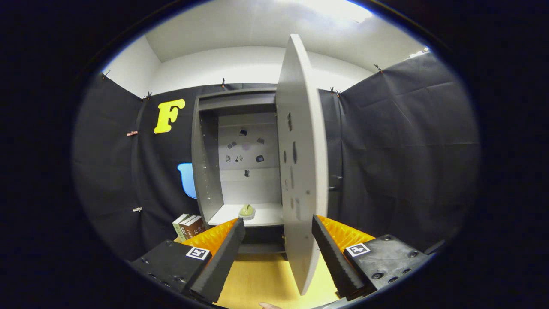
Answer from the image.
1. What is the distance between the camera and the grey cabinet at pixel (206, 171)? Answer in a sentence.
The grey cabinet at pixel (206, 171) appears at a camera distance of 22.8 inches.
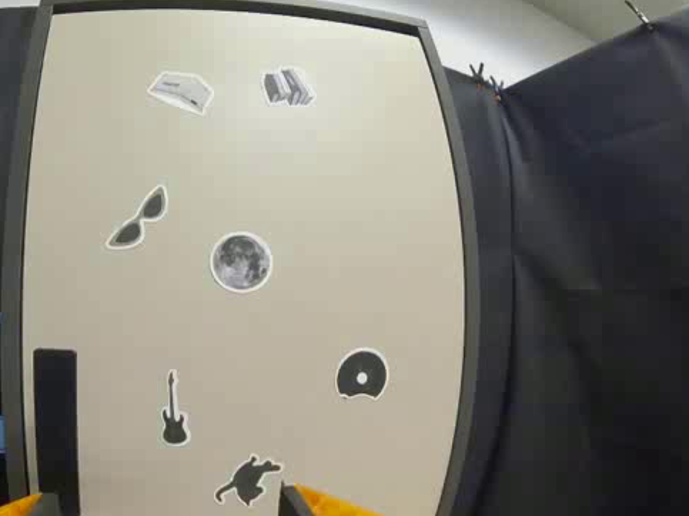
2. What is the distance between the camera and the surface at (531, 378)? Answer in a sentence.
The surface at (531, 378) appears at a camera distance of 41.0 inches.
